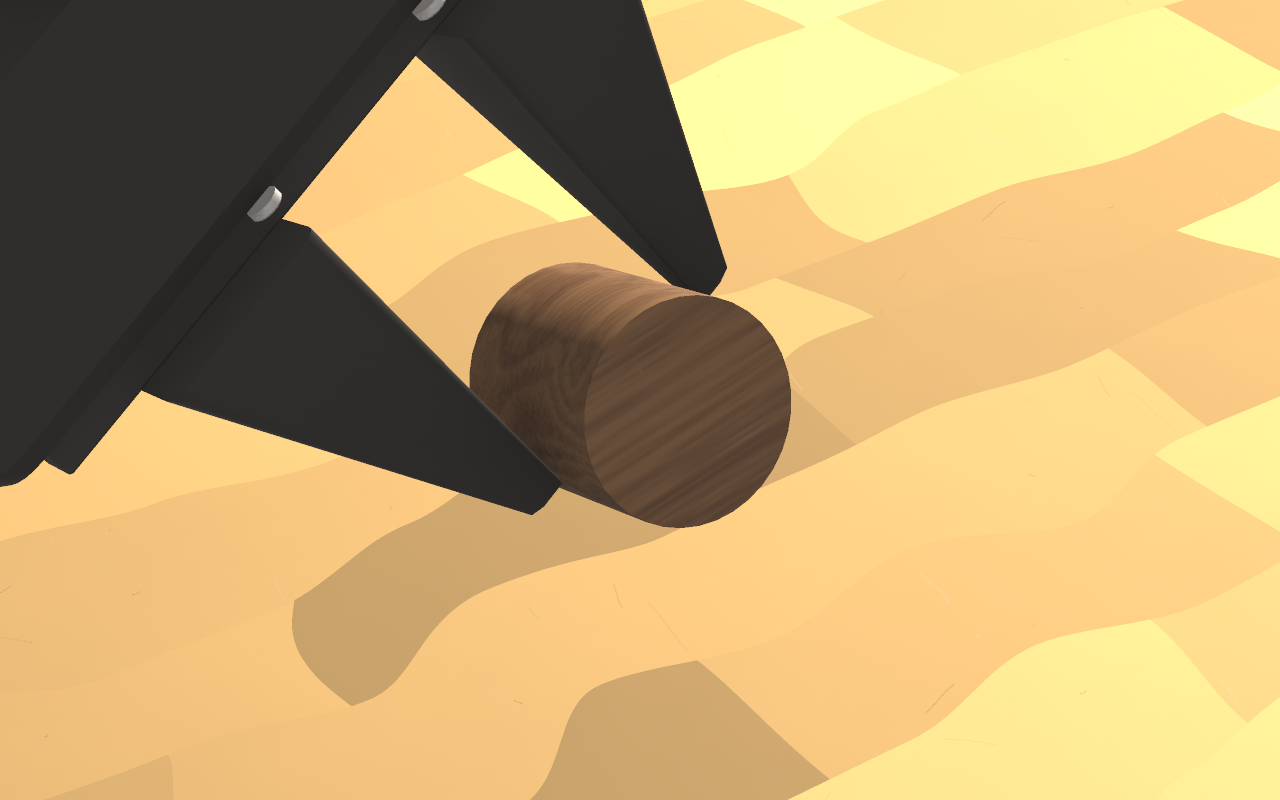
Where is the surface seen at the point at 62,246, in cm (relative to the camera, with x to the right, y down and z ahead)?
(-7.1, -1.9, 44.4)

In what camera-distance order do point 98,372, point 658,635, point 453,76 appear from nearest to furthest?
point 98,372 → point 453,76 → point 658,635

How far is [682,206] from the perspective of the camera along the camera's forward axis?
492 millimetres

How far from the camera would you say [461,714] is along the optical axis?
1.012 m

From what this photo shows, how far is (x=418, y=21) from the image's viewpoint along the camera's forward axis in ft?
1.543

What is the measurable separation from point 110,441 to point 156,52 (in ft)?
2.249

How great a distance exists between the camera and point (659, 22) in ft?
4.474

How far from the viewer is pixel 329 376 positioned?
464 mm

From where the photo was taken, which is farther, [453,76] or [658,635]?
[658,635]

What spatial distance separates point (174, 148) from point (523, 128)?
0.055 metres

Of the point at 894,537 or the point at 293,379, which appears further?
the point at 894,537

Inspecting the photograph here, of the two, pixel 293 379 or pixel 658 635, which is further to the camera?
pixel 658 635

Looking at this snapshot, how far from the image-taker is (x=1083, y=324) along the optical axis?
46.94 inches

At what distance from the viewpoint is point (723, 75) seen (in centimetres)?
133.0

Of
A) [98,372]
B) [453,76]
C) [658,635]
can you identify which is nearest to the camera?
[98,372]

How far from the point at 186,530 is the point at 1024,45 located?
0.429 metres

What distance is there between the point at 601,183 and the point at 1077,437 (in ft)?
2.200

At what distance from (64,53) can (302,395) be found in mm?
55

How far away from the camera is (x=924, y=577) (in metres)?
1.072

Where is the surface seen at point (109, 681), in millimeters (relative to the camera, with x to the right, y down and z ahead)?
(-150, 80, 1020)

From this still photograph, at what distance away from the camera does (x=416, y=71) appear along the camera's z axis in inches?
52.23

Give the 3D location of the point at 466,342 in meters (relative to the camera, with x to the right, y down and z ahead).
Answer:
(-0.057, -0.019, 1.173)

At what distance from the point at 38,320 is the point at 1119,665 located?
63.8 cm
